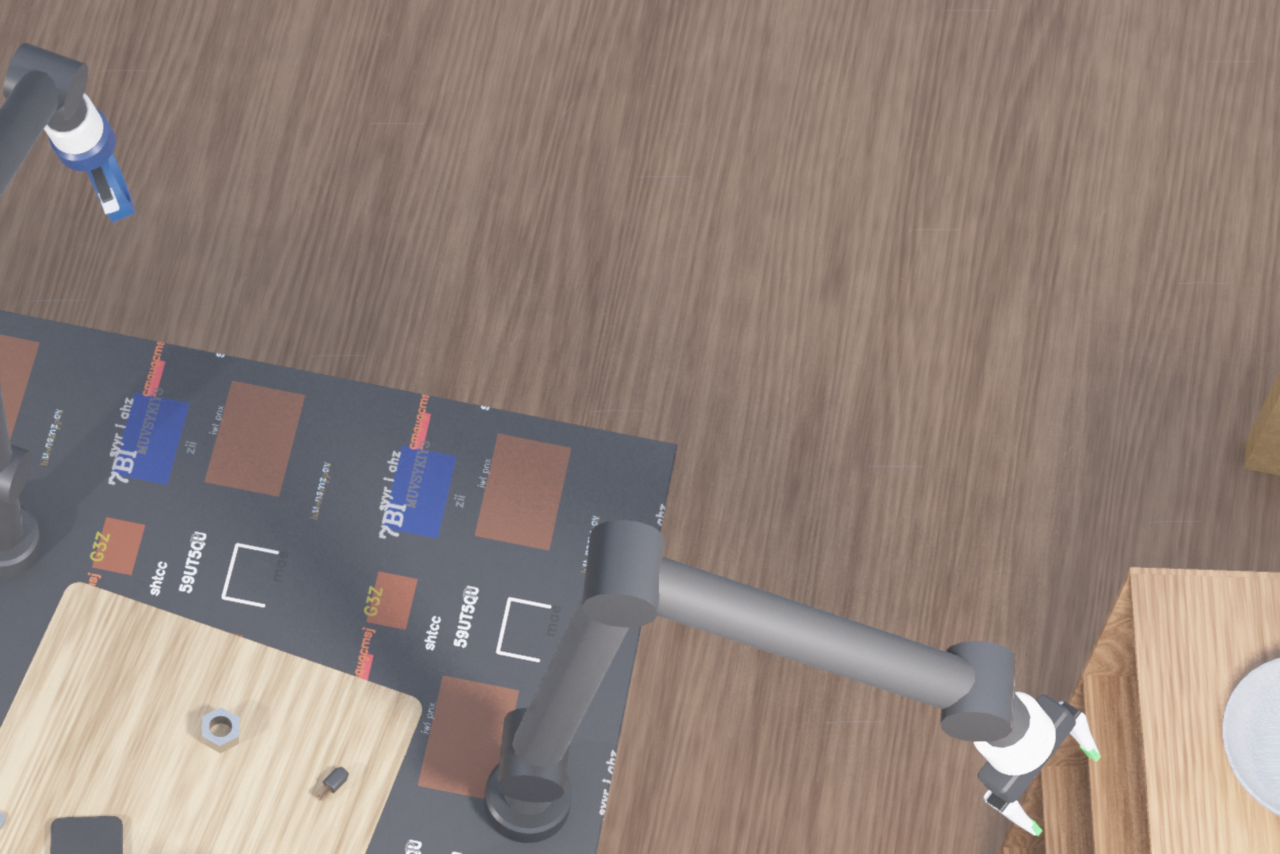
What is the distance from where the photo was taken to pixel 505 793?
3638 millimetres

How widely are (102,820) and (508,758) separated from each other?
438 millimetres

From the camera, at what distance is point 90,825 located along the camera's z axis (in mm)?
3692

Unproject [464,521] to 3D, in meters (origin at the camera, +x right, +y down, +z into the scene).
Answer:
(-0.192, 0.104, 3.907)

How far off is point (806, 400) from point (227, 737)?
1.43 m

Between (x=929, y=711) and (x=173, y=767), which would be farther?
(x=929, y=711)

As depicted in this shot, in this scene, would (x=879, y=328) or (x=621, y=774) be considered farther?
(x=879, y=328)

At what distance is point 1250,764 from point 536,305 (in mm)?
1662

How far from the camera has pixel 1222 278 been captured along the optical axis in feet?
16.75

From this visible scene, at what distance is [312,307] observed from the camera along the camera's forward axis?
4956mm

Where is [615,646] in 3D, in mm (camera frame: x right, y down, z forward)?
(-23, 206, 3351)

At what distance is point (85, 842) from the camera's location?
3683mm

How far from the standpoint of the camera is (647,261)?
198.33 inches

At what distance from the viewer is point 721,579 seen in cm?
329.1

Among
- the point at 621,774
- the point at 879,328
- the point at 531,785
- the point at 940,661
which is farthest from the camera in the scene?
the point at 879,328

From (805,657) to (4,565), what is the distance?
95.7 centimetres

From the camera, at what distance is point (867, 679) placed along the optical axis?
11.039 ft

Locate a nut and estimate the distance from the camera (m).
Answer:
(220,719), 3.758 m
